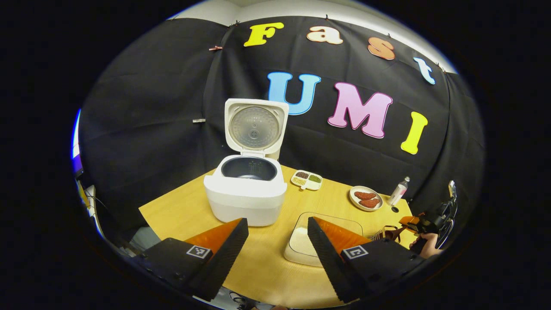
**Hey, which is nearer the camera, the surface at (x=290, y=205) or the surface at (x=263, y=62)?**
It's the surface at (x=290, y=205).

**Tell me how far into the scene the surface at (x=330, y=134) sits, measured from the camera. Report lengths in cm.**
About 74.4cm.

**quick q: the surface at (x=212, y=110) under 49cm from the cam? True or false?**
False.

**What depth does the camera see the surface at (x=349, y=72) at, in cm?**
55.7cm from the camera.

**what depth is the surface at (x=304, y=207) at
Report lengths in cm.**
It's roughly 53.7cm from the lens.

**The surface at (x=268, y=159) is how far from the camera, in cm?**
Close to 58.2cm.

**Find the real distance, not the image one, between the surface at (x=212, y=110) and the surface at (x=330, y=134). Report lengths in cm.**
Approximately 86.1cm.

